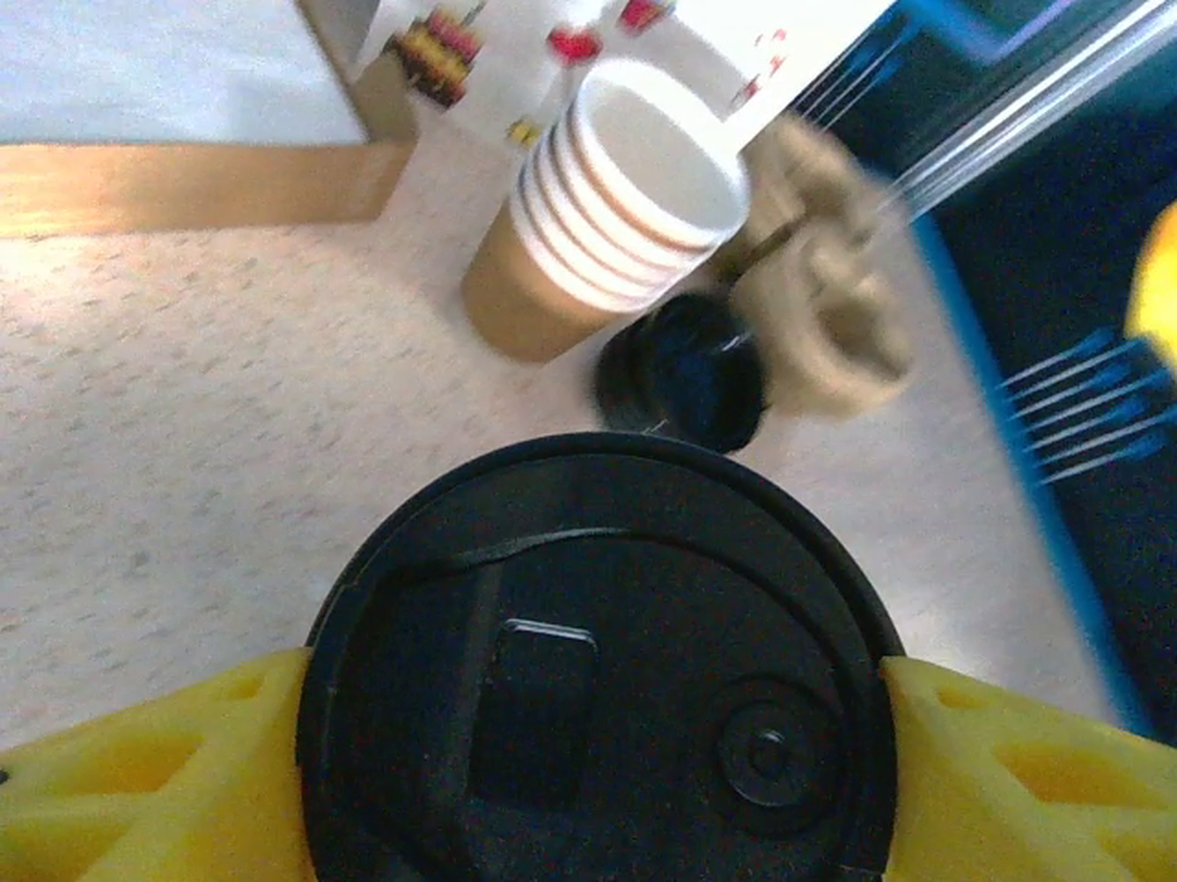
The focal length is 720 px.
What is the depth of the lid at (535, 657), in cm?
8.9
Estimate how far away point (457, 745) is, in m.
0.084
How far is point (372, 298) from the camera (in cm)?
35.5
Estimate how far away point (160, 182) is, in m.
0.278
